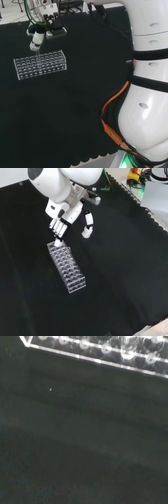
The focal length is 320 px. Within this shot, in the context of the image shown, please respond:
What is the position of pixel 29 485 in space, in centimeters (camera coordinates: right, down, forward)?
(-5.0, 6.0, 30.0)

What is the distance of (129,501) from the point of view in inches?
11.22

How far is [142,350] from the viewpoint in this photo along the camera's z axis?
0.32 metres

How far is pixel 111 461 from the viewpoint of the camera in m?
0.30

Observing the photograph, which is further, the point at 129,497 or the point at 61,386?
the point at 61,386

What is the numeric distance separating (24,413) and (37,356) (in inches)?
2.53

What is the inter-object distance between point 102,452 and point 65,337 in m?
0.13

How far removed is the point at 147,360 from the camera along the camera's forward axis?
1.046 ft

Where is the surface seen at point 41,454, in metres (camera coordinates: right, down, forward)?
(-0.041, 0.033, 0.306)

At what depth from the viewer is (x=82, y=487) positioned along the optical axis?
0.962 feet

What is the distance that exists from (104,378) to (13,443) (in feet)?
0.36

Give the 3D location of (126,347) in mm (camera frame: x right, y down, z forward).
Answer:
(41, -70, 302)

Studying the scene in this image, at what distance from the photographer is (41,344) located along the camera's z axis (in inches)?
13.38

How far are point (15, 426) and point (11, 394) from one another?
0.117 ft

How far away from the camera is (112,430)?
0.30 metres

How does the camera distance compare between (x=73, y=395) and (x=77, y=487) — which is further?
(x=73, y=395)

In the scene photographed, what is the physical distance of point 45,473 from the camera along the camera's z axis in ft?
0.99

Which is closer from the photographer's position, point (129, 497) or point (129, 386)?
point (129, 497)

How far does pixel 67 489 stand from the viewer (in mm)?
294

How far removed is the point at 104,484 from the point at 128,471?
25 mm

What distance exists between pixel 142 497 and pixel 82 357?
15.3 centimetres
